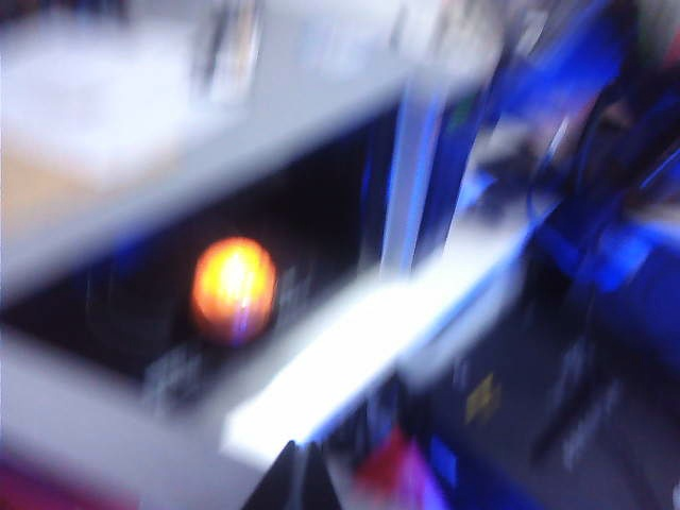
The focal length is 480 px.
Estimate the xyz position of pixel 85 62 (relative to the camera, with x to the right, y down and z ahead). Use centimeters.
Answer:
(-22.2, -16.3, 40.7)

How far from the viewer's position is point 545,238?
0.726m

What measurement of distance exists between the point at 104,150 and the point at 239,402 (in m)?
0.250

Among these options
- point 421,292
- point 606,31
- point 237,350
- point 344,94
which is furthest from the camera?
point 421,292

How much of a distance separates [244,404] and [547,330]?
0.585m

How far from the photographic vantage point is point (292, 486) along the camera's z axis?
7.9 cm

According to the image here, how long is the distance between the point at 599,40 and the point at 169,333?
433 millimetres

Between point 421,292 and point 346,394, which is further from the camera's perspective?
point 421,292

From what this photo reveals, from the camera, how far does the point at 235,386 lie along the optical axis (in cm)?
45.4

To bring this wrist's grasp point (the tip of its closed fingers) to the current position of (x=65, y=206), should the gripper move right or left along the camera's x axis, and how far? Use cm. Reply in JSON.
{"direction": "left", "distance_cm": 15.3}

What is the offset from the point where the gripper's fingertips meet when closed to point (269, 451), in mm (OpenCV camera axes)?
(-64, 140, 347)

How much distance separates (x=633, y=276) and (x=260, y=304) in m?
0.596

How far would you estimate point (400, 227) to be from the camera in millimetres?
521

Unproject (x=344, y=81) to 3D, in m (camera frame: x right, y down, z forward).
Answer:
(-0.004, -0.150, 0.416)

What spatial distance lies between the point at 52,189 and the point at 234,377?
24.0 cm

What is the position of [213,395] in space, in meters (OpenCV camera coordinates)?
(-0.125, 0.128, 0.444)

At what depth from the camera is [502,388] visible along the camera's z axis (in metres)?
0.755

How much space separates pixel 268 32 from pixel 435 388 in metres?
0.549

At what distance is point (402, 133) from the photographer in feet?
1.453

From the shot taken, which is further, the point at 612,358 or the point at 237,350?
the point at 612,358

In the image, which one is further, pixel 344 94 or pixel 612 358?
pixel 612 358

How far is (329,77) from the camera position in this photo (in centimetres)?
42.0

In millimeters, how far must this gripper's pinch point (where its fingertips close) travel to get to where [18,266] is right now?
214

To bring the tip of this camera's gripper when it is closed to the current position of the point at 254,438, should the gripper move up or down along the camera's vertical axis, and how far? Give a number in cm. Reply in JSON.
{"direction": "down", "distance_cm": 13.0}

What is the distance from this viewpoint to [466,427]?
70.9 cm

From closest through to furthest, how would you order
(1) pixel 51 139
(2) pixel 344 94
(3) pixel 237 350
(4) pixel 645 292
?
1. (1) pixel 51 139
2. (2) pixel 344 94
3. (3) pixel 237 350
4. (4) pixel 645 292

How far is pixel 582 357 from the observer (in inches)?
31.52
